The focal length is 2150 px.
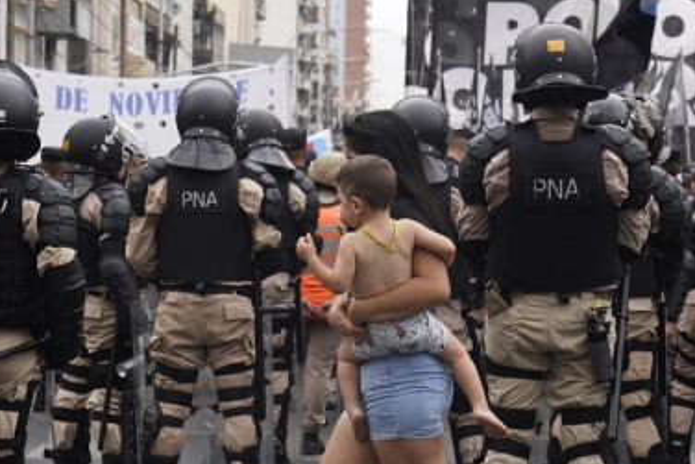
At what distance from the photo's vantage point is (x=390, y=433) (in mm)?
6709

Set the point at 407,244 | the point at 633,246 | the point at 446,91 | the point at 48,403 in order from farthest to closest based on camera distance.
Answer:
the point at 446,91, the point at 48,403, the point at 633,246, the point at 407,244

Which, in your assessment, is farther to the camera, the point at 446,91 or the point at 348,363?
the point at 446,91

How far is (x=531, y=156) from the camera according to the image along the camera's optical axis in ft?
26.0

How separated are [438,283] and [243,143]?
18.2 feet

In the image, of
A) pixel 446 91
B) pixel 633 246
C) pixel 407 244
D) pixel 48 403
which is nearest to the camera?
pixel 407 244

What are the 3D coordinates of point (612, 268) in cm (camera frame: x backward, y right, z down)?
(-795, 98, 14)

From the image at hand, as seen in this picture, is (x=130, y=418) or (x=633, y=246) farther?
(x=130, y=418)

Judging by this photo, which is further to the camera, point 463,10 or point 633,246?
point 463,10

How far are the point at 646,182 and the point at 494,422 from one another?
5.33ft

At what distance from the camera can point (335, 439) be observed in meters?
6.87

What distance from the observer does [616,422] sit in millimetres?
9257

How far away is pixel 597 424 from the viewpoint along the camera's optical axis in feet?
25.4

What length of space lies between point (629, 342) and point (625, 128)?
1559 mm

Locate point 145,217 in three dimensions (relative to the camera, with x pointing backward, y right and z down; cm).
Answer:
(-1009, -95, -7)

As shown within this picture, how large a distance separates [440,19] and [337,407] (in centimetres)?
610

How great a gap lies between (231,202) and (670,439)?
3.26 meters

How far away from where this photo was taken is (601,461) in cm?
771

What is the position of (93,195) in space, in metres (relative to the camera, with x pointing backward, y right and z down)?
(-11.44, -1.35, -0.20)

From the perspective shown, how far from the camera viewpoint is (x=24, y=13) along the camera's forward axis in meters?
56.4

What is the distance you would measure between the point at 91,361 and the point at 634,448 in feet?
10.4

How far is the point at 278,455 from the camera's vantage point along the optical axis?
40.0 ft

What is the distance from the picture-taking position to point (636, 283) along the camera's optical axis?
1041 cm
